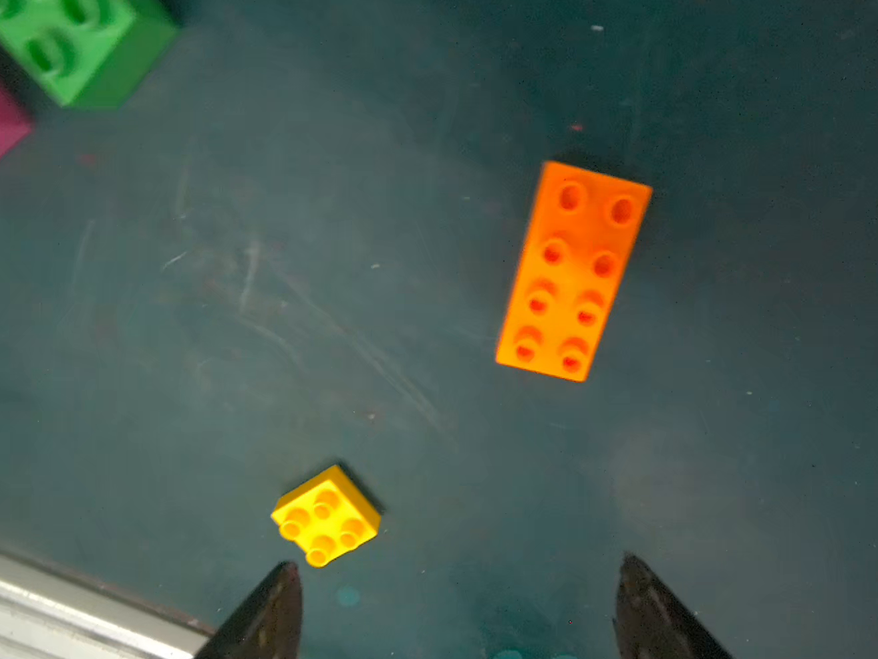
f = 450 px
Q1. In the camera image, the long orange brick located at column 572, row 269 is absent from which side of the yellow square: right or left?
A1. left

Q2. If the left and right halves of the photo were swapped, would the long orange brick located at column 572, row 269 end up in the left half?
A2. yes

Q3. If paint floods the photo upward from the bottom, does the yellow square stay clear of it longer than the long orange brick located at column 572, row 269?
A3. no

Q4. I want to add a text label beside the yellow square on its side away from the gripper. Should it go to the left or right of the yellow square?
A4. left

